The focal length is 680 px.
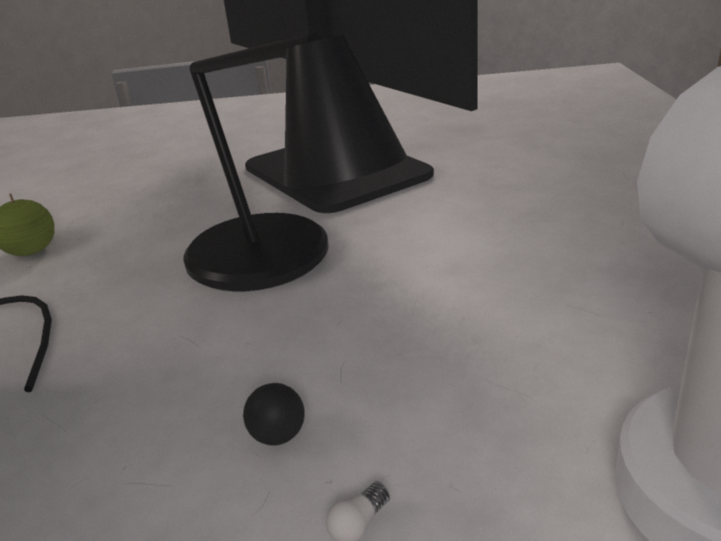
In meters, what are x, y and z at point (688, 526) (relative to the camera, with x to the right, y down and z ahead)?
(0.158, 0.123, 0.326)

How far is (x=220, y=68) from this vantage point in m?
0.58

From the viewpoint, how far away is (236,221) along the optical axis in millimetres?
715

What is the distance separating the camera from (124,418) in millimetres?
480

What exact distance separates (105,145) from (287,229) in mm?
508

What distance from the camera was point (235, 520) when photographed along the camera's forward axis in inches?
15.45

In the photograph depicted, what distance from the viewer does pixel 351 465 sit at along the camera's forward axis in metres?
0.42

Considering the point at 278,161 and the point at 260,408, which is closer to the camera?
the point at 260,408

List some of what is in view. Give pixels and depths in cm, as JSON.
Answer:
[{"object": "ball", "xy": [273, 414], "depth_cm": 42.1}, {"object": "monitor", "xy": [387, 57], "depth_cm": 68.3}]

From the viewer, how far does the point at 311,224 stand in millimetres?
692

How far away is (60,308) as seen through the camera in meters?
0.62

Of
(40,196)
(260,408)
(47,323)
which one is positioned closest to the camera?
(260,408)

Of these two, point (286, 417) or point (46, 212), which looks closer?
point (286, 417)

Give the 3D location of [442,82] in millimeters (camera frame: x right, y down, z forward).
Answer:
(76, -173, 625)

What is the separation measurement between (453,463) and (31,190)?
731mm

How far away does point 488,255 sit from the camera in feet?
2.10

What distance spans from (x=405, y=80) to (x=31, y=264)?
0.43 metres

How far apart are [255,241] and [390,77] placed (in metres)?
0.22
